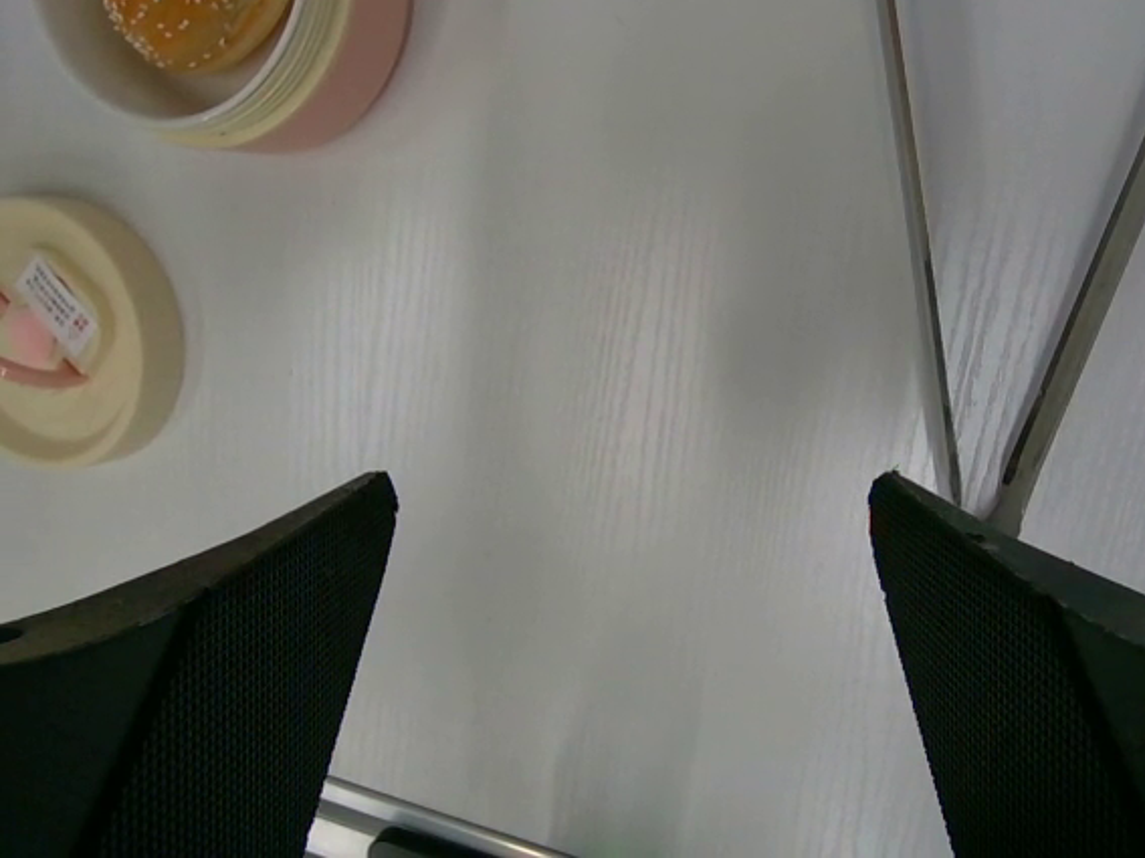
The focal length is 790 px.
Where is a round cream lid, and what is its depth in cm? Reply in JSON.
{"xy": [87, 392], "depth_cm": 32.8}
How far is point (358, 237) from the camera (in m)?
0.299
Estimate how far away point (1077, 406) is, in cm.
24.6
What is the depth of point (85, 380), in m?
0.325
